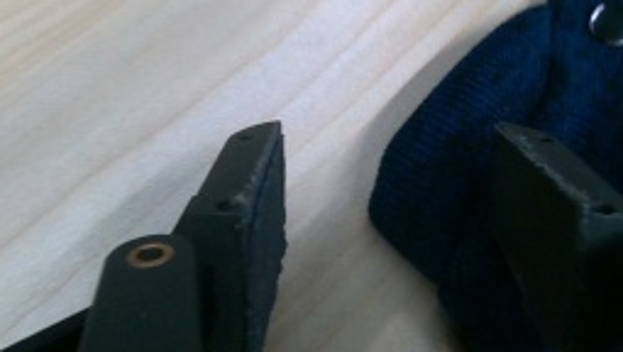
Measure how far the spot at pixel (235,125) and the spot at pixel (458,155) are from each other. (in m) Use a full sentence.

The distance of the spot at pixel (235,125) from the spot at pixel (458,155) is about 0.055 metres.

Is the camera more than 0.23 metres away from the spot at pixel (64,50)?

No.

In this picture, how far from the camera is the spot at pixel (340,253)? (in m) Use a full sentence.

From the lens, the spot at pixel (340,253) is about 0.124 metres away.

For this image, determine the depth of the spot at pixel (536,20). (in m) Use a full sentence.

From the lens, the spot at pixel (536,20) is about 0.130 metres away.

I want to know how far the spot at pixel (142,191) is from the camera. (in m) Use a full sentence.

From the viewpoint of this photo, the spot at pixel (142,191) is 0.124 metres away.

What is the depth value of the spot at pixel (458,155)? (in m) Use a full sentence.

By my estimate, the spot at pixel (458,155) is 0.104 metres from the camera.

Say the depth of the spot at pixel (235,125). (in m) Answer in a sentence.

The camera's distance to the spot at pixel (235,125) comes out to 0.131 metres.

